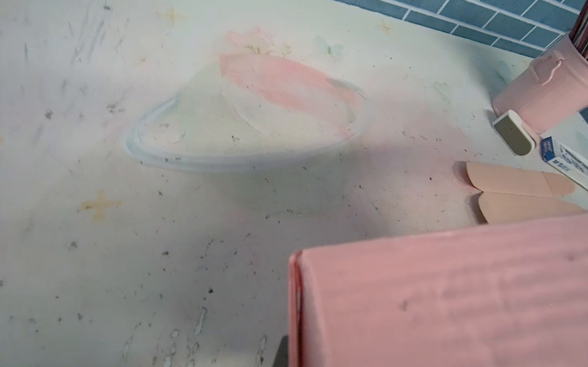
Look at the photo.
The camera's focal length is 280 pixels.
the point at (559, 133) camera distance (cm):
50.0
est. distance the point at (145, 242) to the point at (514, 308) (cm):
21.3
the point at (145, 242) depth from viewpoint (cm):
20.4
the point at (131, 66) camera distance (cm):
27.1
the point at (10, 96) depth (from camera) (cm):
22.3
